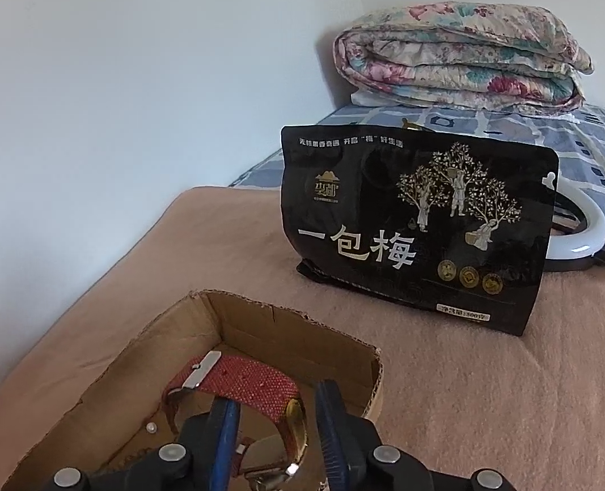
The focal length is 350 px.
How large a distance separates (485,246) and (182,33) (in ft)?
1.949

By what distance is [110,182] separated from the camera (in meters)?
0.461

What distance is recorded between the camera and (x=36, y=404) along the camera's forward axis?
0.267 meters

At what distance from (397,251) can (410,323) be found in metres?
0.062

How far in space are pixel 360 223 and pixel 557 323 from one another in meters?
0.201

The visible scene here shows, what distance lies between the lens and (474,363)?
235 millimetres

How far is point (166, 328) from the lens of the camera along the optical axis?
0.832 feet

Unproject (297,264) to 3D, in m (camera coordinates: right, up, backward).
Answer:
(-0.005, -0.021, -0.379)

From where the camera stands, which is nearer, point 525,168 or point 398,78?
point 525,168

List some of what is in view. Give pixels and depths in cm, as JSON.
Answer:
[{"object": "folded floral quilt", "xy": [462, 55], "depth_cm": 77.9}]

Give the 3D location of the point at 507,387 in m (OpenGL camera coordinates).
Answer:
(0.154, -0.097, -0.210)

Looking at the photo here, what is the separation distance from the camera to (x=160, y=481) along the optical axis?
5.7 cm

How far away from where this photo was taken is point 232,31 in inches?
24.86

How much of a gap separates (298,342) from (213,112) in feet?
1.759

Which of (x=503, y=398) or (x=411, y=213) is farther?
(x=411, y=213)

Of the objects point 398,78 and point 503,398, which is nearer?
point 503,398

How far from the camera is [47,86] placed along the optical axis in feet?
1.125

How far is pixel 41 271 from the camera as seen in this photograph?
0.374 m
